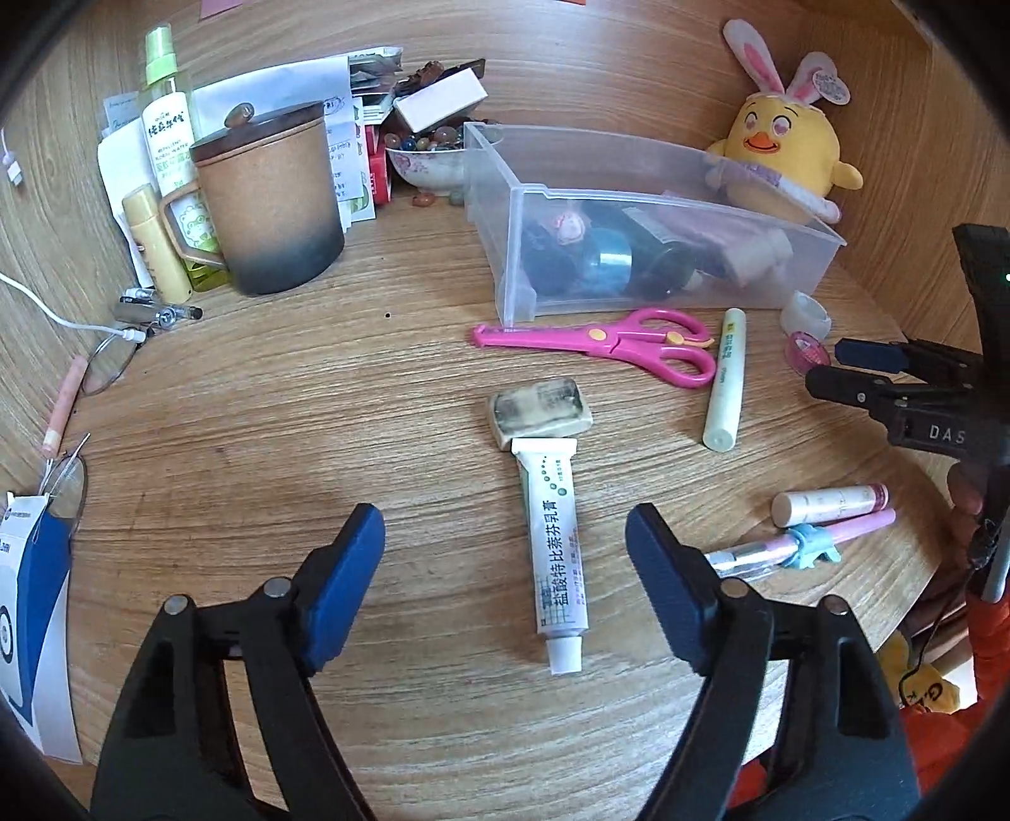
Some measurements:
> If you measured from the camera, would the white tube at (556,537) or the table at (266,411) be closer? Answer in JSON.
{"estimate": "white tube"}
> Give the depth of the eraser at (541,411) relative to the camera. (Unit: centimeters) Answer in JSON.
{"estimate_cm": 15.3}
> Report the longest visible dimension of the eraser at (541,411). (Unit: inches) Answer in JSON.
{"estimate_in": 1.6}
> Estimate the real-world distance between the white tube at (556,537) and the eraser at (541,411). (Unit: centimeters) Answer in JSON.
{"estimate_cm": 5.3}
